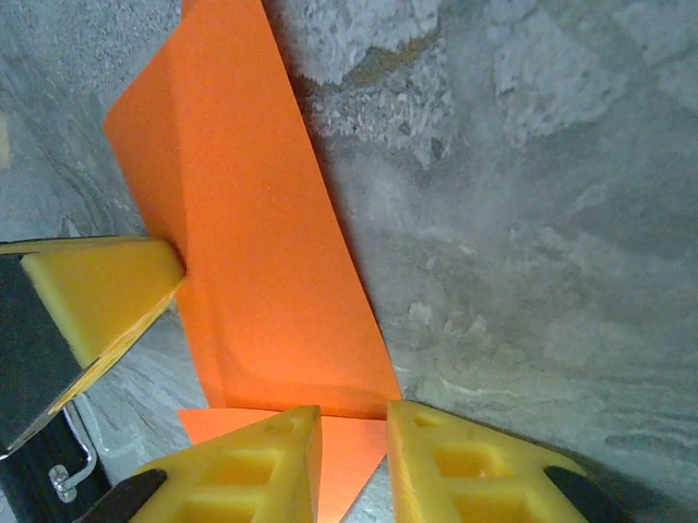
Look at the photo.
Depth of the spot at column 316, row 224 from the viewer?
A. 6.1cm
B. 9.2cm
B
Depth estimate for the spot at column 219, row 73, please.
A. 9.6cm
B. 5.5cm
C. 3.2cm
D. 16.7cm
A
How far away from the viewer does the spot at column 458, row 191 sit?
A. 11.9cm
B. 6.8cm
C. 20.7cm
B
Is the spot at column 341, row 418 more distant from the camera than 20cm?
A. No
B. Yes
A
